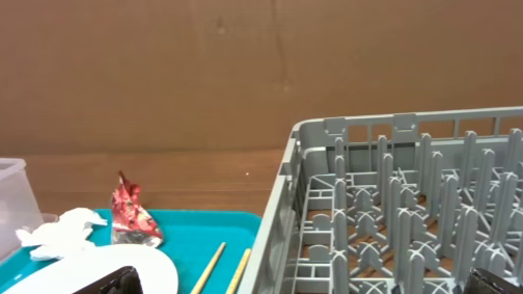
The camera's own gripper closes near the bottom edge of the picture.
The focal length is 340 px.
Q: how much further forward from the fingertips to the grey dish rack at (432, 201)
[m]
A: 0.266 m.
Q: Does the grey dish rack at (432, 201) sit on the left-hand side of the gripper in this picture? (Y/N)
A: N.
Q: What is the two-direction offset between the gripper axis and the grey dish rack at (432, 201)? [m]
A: Right 0.151 m, down 0.132 m.
